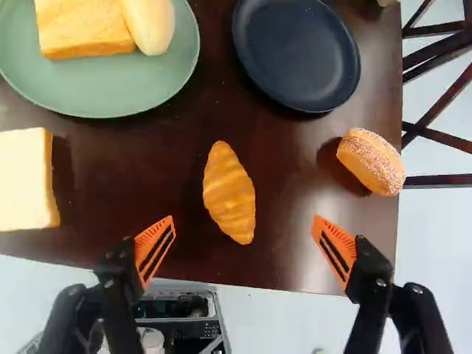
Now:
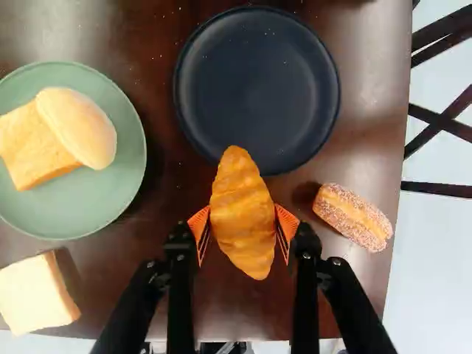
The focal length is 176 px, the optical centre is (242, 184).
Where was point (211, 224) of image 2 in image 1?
moved
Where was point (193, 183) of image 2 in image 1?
[232, 103]
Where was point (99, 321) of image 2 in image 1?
[83, 239]
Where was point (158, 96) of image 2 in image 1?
[214, 22]
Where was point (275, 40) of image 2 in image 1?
[313, 15]
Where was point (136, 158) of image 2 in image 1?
[184, 60]
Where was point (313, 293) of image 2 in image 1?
on the gripper
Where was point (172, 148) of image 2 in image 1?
[218, 67]
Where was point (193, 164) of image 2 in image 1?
[235, 86]
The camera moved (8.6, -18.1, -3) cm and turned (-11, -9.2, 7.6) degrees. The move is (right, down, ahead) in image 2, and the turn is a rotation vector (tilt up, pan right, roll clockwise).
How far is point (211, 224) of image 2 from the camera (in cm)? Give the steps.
In image 1: it moved, so can't triangulate
Depth by eye ~ 17.3 cm
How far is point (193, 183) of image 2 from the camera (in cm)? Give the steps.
In image 1: (232, 103)
Lens distortion: small
Corrected for the turn = (232, 103) rotated by (11, 9.2, -7.6) degrees = (246, 58)
Shift in y = 58 - 183 = -125 px
Pixels from centre = 58 - 184 = -126 px
Depth = (focal length * move down - pixels from centre * move ahead) / shift = (176 * (-18.1) - (-126) * (-3)) / (-125) = (-3185.6 - 378) / (-125) = -3563.6 / (-125) = 28.5 cm
